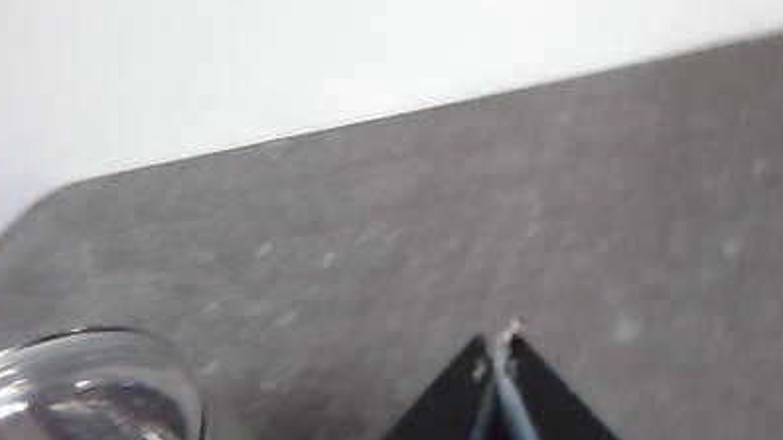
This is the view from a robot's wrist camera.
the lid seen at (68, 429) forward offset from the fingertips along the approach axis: 0.278 m
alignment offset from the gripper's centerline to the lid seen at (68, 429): 0.225 m to the left, then 0.217 m down
